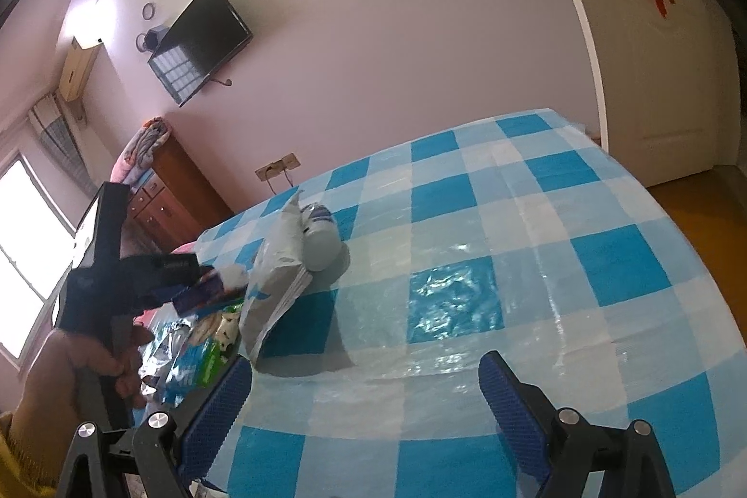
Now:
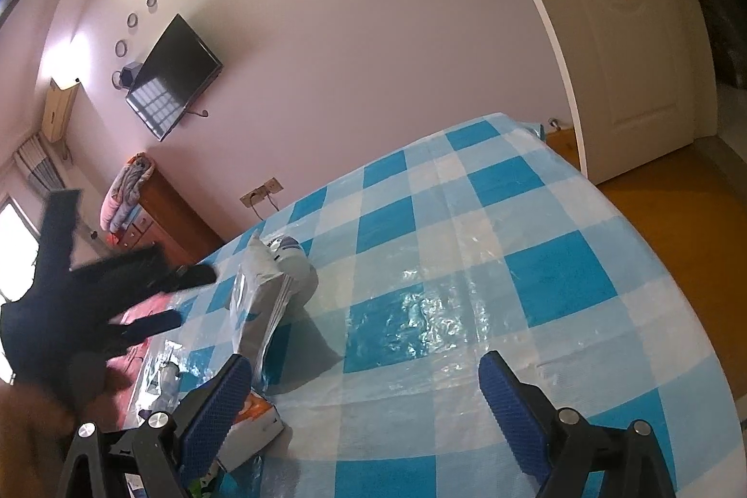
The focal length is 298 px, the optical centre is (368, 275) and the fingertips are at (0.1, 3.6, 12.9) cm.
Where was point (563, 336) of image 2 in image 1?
[630, 317]
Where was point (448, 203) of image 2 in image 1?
[507, 184]
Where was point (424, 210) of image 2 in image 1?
[483, 188]
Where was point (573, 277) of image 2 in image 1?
[634, 266]
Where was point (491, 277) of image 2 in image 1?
[559, 257]
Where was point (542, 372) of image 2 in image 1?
[614, 349]
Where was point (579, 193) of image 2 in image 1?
[632, 191]
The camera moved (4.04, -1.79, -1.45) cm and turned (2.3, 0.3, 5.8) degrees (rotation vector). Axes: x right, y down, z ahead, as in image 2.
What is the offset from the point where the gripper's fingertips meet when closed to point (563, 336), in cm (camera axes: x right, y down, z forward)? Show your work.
Same point in image 1: (630, 317)
Lens distortion: too large to triangulate
Depth: about 12.3 cm
Right of the camera: about 9.7 cm
Down from the camera: about 3.0 cm
Offset = (right, down, depth) - fingertips = (9.7, 3.0, 12.3) - (0.1, 3.6, 12.9) = (9.6, -0.6, -0.6) cm
Would closing now pinch that exact spot? no
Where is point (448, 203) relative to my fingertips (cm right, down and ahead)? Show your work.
Same point in image 1: (507, 184)
Lens distortion: too large to triangulate
Depth: about 23.7 cm
Right of the camera: about 6.6 cm
Down from the camera: about -6.0 cm
Offset = (right, down, depth) - fingertips = (6.6, -6.0, 23.7) - (0.1, 3.6, 12.9) = (6.5, -9.6, 10.8) cm
Would closing now pinch that exact spot? no
